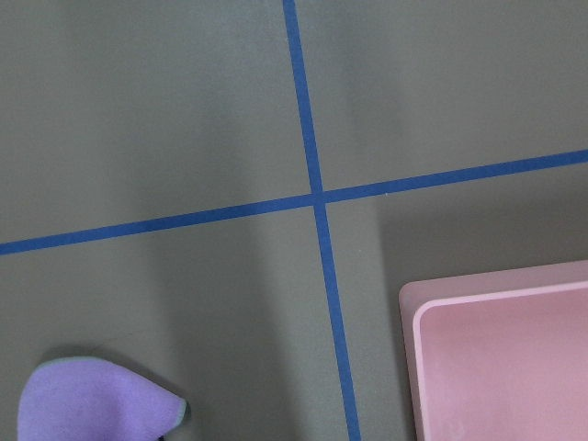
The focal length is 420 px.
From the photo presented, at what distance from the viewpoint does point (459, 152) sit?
35.0 centimetres

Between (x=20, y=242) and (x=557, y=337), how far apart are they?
0.466 meters

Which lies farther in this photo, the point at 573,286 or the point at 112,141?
the point at 112,141

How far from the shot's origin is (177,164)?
1.194ft

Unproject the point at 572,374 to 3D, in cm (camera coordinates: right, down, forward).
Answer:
(22.9, 12.8, 34.9)

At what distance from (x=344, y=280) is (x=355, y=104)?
148mm

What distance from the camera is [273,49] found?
0.356m

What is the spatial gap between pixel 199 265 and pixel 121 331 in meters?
0.092

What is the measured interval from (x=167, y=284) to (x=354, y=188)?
180mm

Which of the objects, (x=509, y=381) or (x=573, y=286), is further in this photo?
(x=509, y=381)

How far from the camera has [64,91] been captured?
0.367m

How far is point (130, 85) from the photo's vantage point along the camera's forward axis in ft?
1.193

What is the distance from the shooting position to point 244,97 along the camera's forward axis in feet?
1.177

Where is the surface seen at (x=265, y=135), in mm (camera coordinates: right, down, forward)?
(-25, -71, 359)

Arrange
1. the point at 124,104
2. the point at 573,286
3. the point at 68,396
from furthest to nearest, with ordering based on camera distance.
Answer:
the point at 124,104 → the point at 68,396 → the point at 573,286

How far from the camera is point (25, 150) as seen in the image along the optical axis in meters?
0.371

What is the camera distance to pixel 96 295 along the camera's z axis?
37.3 centimetres

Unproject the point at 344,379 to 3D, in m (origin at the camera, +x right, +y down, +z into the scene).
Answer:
(0.043, 0.137, 0.363)

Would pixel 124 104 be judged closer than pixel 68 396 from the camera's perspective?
No

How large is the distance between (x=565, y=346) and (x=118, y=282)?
381 millimetres

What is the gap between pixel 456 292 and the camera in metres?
0.272

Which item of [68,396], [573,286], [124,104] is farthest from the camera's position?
[124,104]

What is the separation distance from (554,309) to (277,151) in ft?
0.866
